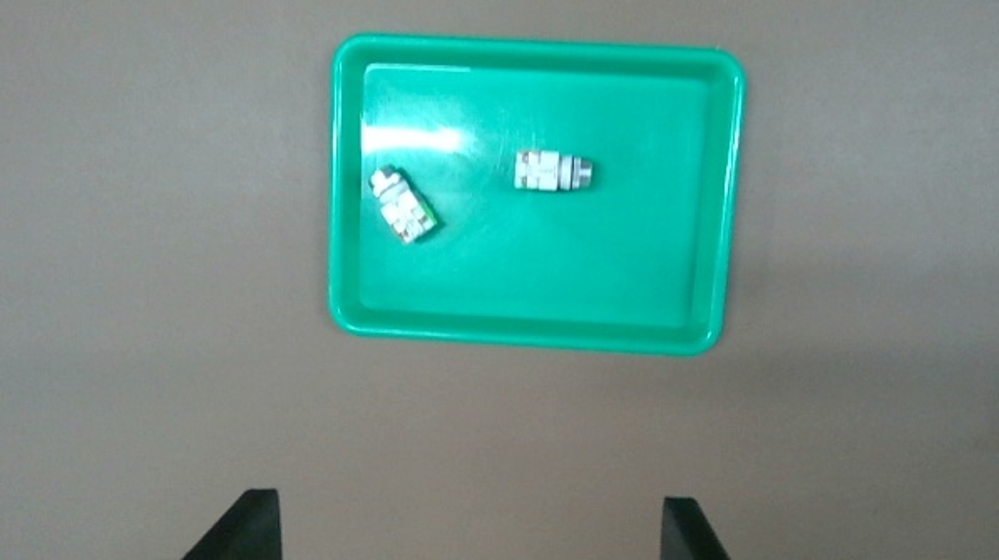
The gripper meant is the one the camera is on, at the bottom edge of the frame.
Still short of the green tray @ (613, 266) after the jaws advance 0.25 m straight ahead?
yes
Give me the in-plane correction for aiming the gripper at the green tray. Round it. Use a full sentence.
Pointing the fingers straight at the green tray calls for a shift of 0.10 m right and 0.05 m up.
